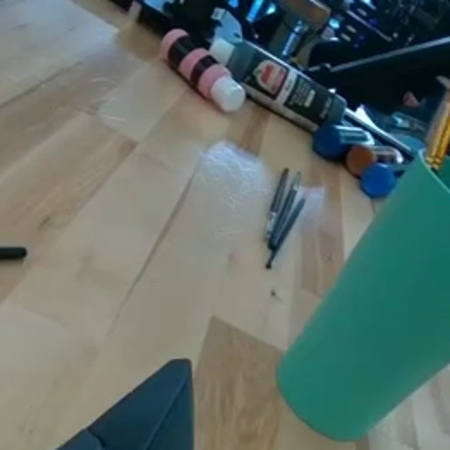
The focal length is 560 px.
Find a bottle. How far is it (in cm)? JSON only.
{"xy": [282, 90], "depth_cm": 60.1}
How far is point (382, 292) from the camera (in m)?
0.235
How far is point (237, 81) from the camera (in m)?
0.589
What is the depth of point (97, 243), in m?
0.291
